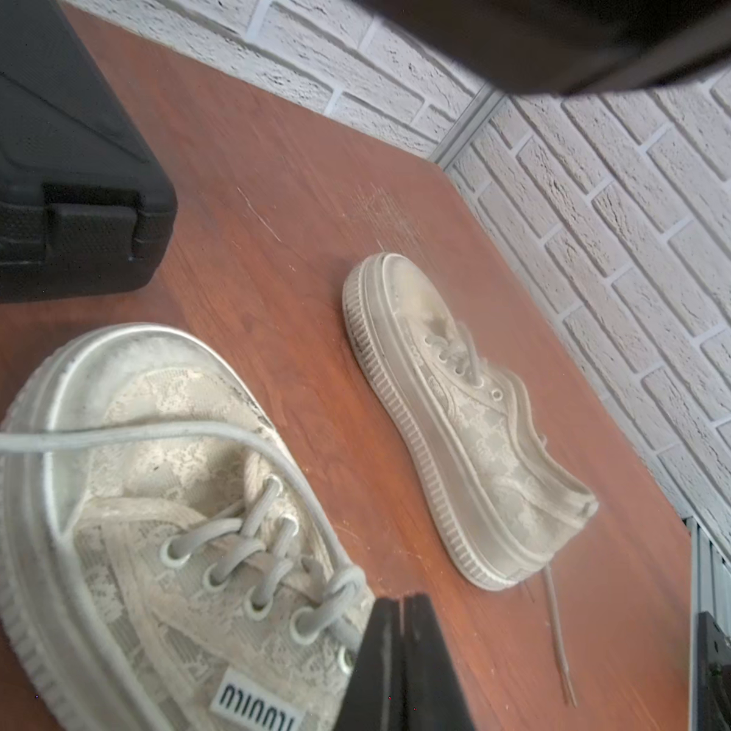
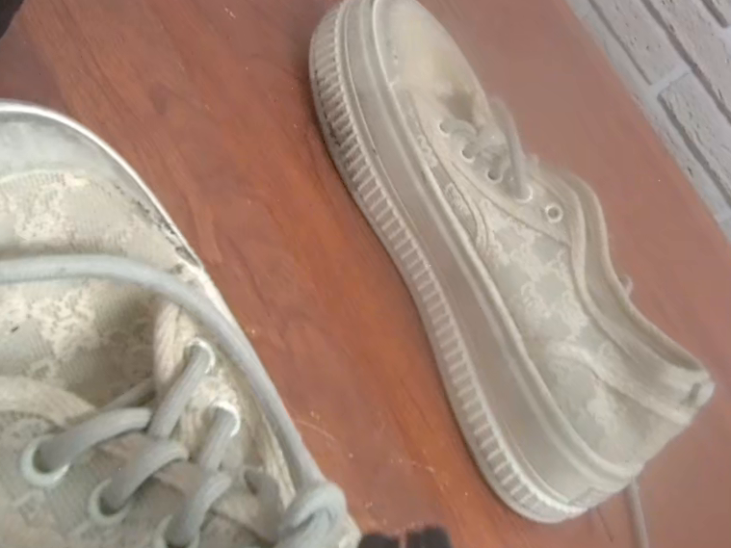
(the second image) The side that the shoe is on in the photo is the right.
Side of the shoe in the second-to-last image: right.
